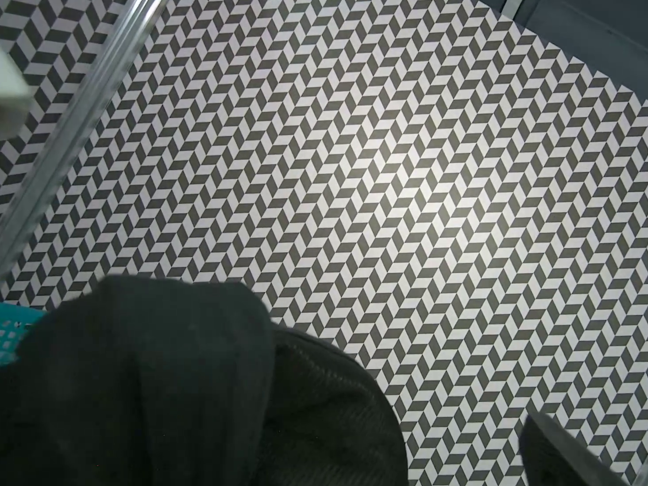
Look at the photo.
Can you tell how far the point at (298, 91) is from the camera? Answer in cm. 56 centimetres
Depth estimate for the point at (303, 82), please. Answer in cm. 56 centimetres
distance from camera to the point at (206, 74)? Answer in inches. 23 inches
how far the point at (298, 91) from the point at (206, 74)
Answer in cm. 18 centimetres
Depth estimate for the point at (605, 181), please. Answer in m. 0.46 metres
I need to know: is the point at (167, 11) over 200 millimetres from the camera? Yes
